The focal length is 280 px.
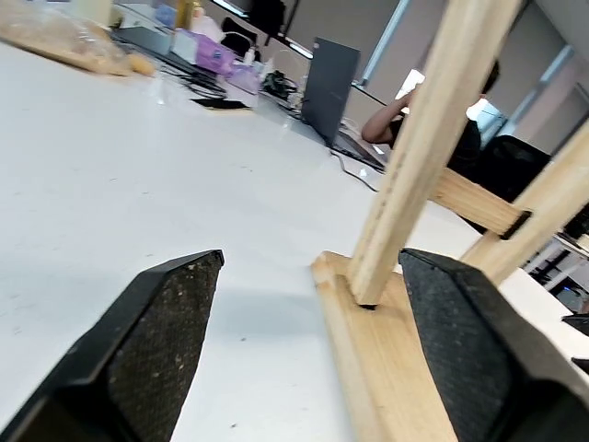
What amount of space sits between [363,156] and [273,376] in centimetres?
77.9

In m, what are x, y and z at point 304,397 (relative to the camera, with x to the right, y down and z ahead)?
(0.001, 0.091, 0.160)

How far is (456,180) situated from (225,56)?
31.17 inches

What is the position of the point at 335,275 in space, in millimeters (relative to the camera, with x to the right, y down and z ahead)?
(27, 30, 228)

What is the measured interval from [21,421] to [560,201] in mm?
267

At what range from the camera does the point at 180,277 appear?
0.237 ft

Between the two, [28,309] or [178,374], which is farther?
[28,309]

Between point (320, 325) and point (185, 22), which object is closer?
point (320, 325)

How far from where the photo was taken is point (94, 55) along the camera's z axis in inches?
15.81

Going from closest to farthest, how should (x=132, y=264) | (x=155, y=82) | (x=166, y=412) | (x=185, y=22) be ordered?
(x=166, y=412) → (x=132, y=264) → (x=155, y=82) → (x=185, y=22)

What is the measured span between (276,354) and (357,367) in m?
0.05

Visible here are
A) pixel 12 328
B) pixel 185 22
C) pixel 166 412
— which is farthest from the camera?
pixel 185 22

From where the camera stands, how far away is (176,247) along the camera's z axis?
20.6 cm

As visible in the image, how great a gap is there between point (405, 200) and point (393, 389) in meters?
0.11

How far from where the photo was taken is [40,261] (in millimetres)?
156

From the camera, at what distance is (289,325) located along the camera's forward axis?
19.9cm

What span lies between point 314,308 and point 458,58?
18.3 cm

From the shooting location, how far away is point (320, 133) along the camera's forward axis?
831 millimetres

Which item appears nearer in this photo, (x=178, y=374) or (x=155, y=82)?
(x=178, y=374)

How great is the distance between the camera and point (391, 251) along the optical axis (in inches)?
7.51

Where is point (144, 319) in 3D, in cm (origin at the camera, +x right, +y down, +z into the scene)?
(-3.2, 1.6, 5.7)

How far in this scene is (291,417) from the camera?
148mm

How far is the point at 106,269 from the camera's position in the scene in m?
0.17
